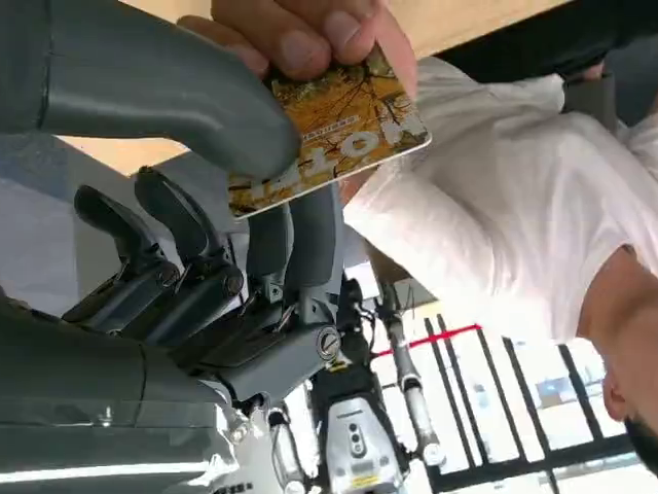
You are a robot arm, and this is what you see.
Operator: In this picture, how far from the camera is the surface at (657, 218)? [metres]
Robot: 0.617 m
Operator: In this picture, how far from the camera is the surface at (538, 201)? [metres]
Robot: 0.595 m
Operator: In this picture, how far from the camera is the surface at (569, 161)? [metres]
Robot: 0.607 m
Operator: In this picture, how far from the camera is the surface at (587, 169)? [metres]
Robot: 0.606 m
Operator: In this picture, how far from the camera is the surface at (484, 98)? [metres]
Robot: 0.689 m
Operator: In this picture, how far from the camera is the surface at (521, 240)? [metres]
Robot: 0.587 m
